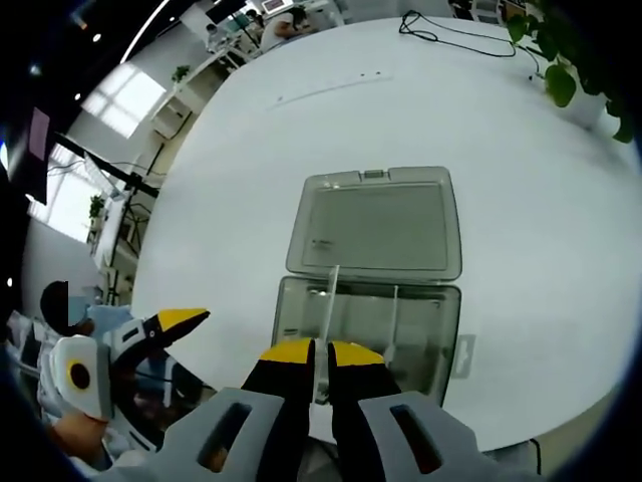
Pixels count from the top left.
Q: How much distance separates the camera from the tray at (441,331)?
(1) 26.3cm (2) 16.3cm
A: 2
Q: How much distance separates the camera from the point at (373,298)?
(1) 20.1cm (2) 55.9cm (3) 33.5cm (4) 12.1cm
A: 1
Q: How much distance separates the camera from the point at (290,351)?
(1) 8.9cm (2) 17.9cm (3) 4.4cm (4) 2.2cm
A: 1
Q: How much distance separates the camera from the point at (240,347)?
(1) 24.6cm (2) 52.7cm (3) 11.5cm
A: 1
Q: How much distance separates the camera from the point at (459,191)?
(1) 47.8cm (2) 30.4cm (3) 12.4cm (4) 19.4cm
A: 4
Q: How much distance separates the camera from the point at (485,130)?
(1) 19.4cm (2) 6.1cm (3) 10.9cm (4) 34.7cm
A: 1
